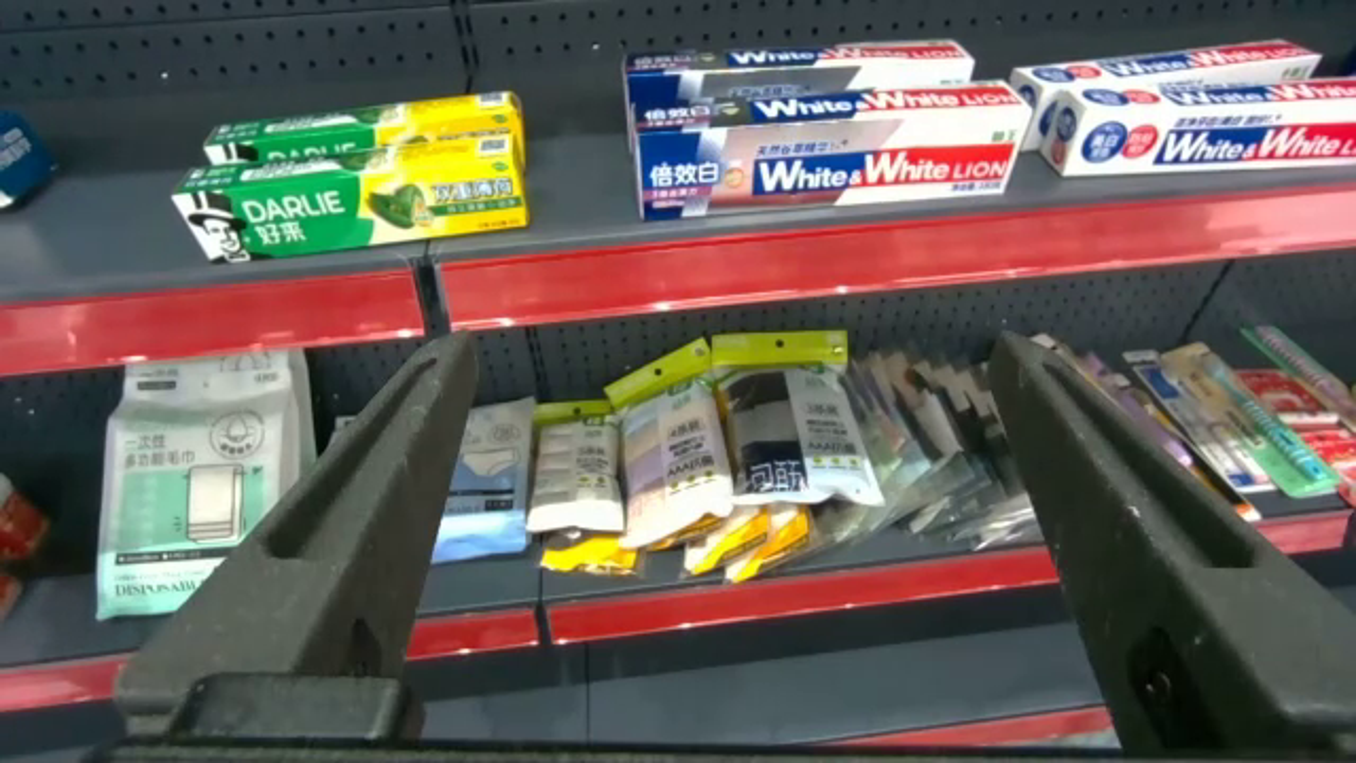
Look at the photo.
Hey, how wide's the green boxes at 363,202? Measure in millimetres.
50
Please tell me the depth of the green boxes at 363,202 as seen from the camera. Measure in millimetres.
390
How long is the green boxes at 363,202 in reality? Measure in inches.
7.3
